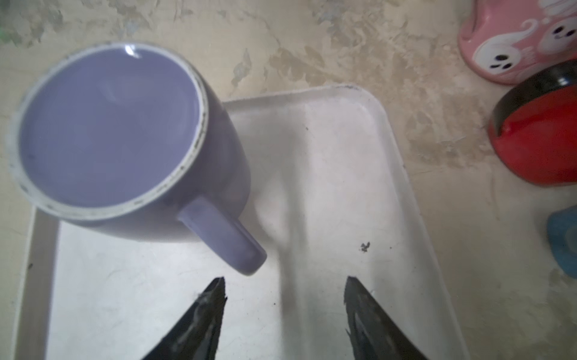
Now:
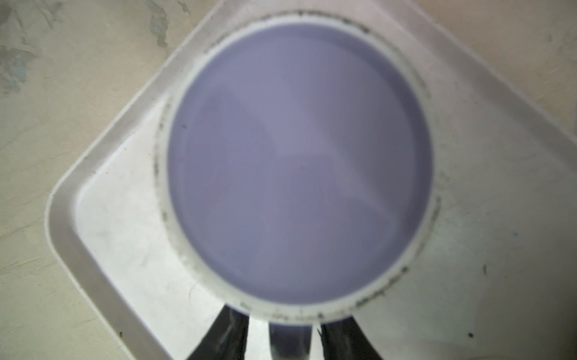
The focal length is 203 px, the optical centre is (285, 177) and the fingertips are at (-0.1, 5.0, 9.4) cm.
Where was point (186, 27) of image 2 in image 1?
[257, 85]
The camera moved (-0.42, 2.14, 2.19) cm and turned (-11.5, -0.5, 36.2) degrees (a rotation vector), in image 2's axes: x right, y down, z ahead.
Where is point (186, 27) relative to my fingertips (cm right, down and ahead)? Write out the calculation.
Match in image 1: (257, 85)
Lens distortion: small
Corrected for the turn = (257, 85) rotated by (11.5, 0.5, -36.2) degrees = (189, 73)
Shift in y = 73 - 27 = 46 px
Pixels from centre = 73 - 177 = -104 px
Depth = (focal length * move down - pixels from centre * move ahead) / shift = (203 * 2.14 - (-104) * 2.19) / 46 = (434.42 - (-227.76)) / 46 = 662.18 / 46 = 14.4 cm
Right of the camera ≈ -7.0 cm
Down from the camera ≈ -10.0 cm
Offset = (right, down, depth) - fingertips = (-7.0, -10.0, 14.4) - (-0.1, 5.0, 9.4) = (-6.9, -15.0, 5.0) cm
Is that point where the fingertips would close? no
